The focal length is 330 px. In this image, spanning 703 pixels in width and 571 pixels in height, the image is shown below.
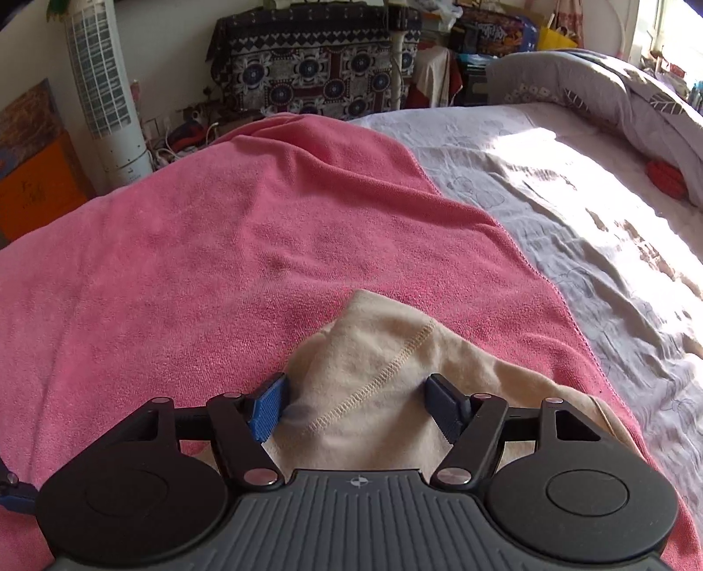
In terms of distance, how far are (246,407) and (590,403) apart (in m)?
0.142

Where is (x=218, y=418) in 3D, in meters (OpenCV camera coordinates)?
(-0.037, 0.031, 0.079)

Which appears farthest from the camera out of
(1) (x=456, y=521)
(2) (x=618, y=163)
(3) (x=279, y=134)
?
(2) (x=618, y=163)

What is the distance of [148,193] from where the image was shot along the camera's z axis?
0.825ft

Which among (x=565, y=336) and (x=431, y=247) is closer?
(x=565, y=336)

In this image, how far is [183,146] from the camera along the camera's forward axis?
37.75 inches

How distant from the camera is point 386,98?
3.808 feet

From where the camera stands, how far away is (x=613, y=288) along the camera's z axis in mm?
217

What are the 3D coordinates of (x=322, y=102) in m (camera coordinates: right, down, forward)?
(-0.136, -0.766, 1.076)

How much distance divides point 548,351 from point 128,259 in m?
0.308

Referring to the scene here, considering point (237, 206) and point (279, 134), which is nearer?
point (237, 206)

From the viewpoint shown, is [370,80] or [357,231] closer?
[357,231]

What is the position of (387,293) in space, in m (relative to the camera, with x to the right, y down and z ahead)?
(0.018, -0.006, 0.199)

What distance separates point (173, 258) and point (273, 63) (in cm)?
104.0

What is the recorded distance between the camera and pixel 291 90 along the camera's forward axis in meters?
0.989

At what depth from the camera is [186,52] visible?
83.4 cm

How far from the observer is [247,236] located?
22.8 cm

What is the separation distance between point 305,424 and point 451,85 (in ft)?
5.080

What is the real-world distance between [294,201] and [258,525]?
9.71 inches

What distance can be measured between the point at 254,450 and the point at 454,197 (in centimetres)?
28.0

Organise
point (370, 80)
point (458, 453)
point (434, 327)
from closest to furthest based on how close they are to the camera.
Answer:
point (458, 453) < point (434, 327) < point (370, 80)

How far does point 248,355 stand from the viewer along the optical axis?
17.5cm

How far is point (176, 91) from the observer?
3.064 ft
